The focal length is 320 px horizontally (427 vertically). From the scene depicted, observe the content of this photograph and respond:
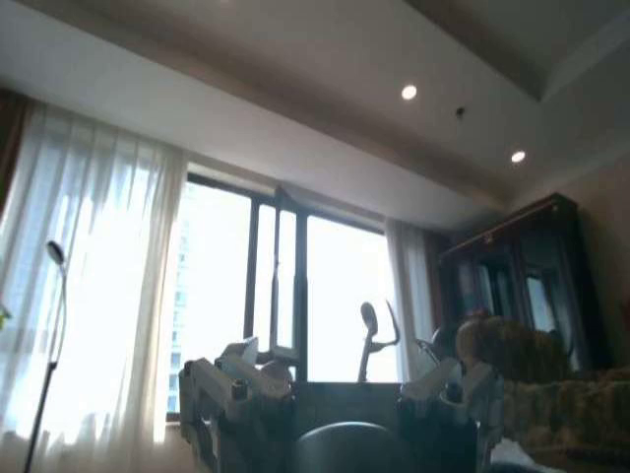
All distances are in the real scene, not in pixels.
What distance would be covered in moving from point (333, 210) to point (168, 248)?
196.2 centimetres

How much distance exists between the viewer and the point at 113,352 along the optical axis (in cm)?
247.0

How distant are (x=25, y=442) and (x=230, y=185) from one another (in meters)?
2.242

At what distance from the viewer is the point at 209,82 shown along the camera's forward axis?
7.703 ft

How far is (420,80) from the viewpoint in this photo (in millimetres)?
2549

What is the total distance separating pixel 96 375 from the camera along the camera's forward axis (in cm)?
238.6

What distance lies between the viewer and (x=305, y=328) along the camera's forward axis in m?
3.510

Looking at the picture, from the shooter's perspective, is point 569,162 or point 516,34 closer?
point 516,34

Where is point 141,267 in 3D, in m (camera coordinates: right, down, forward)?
(-1.498, 0.182, 2.713)

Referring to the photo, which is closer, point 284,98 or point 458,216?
point 284,98

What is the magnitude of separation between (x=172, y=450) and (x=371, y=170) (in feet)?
8.394

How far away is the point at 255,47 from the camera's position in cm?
234.9

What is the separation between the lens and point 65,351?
7.679 ft

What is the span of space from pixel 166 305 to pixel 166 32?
1.612 m

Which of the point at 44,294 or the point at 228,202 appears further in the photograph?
the point at 228,202

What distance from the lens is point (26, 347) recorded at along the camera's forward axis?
2252mm

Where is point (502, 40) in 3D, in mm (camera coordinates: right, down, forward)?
(1408, -1127, 2408)

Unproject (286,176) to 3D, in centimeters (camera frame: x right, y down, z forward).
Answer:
(-32.4, -49.6, 340.5)

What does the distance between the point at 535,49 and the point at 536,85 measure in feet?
1.044

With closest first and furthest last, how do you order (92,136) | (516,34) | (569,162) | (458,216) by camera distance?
(516,34), (92,136), (569,162), (458,216)

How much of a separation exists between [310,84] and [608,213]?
291.7 cm

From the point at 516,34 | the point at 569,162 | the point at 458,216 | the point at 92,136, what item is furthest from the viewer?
the point at 458,216

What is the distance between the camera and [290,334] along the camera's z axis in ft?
11.246
